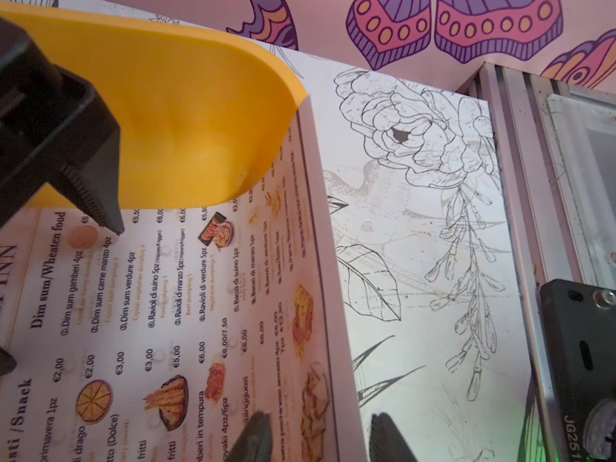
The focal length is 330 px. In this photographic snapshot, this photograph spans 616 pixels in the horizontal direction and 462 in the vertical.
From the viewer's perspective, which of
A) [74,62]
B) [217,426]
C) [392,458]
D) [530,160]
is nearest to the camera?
[392,458]

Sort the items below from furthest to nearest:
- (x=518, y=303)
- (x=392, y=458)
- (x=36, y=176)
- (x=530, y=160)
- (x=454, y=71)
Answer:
(x=454, y=71) → (x=530, y=160) → (x=518, y=303) → (x=36, y=176) → (x=392, y=458)

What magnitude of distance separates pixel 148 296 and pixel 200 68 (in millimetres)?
113

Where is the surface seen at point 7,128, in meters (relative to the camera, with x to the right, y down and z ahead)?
(-0.075, -0.024, 0.087)

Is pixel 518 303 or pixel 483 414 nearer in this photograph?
pixel 483 414

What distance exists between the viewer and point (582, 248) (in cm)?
22.9

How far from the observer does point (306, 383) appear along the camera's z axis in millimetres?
107

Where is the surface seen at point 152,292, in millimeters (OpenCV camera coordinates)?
(-80, 30, 173)

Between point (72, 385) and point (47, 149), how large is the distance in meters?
0.109

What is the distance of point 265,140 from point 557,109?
289mm

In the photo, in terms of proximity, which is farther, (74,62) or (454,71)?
(454,71)

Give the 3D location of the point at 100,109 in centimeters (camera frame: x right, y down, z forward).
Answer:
(-6.4, -3.5, 10.6)

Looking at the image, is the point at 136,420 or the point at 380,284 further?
the point at 380,284

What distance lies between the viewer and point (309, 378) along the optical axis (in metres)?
0.105

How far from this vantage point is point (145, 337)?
0.536 ft

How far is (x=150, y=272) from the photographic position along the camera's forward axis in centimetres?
17.8

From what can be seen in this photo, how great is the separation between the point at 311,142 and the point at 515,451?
0.595ft

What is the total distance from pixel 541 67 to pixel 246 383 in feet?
1.230

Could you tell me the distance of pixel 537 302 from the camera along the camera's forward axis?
0.205 m

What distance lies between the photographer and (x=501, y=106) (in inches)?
11.70

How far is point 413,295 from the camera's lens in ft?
0.647

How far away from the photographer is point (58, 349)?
0.156 m

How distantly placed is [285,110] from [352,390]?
4.85 inches
